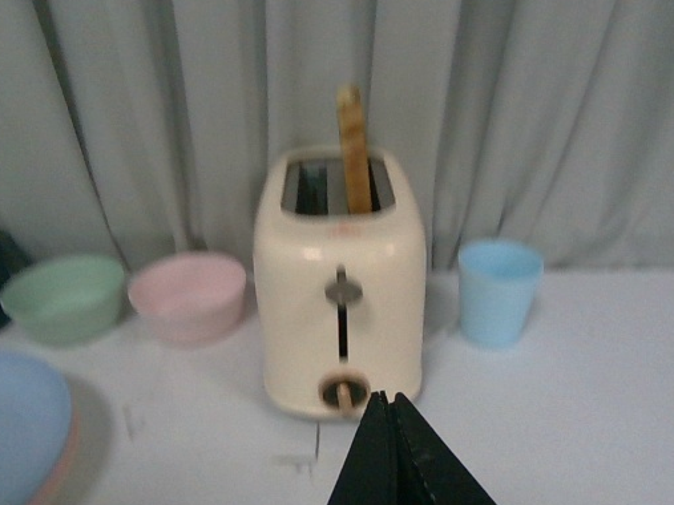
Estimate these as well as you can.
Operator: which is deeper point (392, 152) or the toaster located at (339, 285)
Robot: Point (392, 152).
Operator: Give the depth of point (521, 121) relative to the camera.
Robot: 52.5 cm.
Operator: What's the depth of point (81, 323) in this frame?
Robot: 50.8 cm.
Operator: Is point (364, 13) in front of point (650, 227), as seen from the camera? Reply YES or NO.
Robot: YES.
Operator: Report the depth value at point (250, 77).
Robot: 51.5 cm.
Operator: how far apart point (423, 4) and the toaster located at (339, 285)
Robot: 26.7 cm.
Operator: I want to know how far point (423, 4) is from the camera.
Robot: 46.1 cm.
